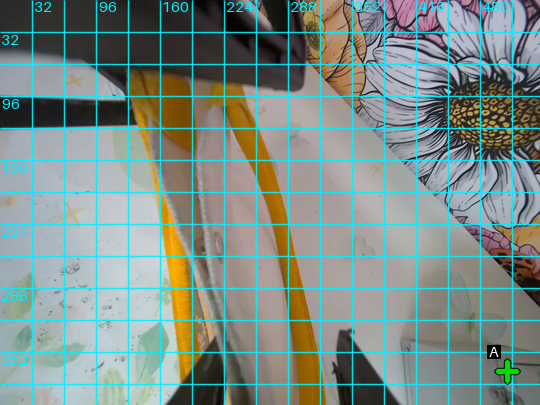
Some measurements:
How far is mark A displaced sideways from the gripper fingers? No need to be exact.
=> 17 centimetres right
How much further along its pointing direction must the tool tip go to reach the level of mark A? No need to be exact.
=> 4 centimetres
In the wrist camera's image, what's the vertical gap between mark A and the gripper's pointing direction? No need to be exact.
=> 9 centimetres down
